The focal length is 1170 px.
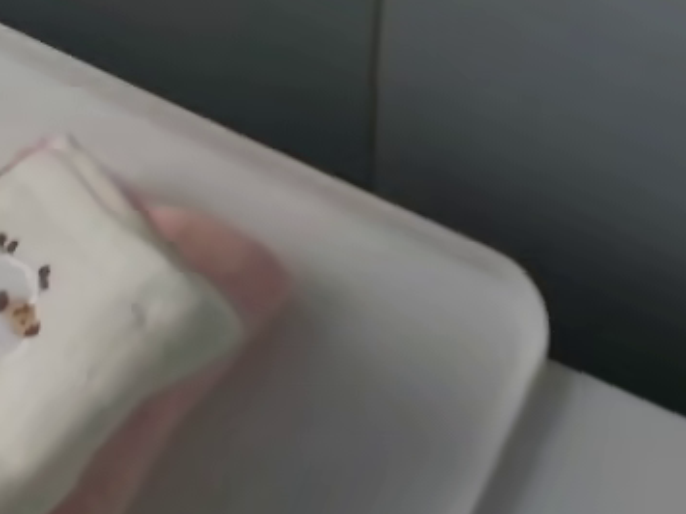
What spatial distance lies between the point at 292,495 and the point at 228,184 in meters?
0.131

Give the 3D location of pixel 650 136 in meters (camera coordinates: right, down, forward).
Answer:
(0.118, -0.046, 0.450)

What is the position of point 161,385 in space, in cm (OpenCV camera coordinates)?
(-5.6, 4.0, 36.5)

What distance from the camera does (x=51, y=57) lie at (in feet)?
1.667

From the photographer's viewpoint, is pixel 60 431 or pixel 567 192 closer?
pixel 60 431

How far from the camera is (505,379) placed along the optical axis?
0.445 metres

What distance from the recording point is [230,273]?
0.445 metres

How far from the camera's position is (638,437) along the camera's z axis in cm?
44.6

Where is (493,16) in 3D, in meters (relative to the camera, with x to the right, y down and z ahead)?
(0.056, -0.089, 0.440)

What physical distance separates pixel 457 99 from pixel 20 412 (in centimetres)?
22.8

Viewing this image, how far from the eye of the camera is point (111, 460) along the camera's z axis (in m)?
0.409

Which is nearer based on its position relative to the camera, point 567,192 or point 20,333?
point 20,333

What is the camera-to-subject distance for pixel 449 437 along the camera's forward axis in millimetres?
436

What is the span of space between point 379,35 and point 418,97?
0.116ft

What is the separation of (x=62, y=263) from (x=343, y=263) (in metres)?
0.120

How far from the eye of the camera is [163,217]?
1.466 feet

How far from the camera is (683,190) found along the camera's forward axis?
468mm

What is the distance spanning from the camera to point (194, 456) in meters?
0.433

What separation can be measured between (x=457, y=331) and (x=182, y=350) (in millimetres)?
128

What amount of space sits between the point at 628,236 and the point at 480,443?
0.438 ft

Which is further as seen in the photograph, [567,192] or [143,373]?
[567,192]
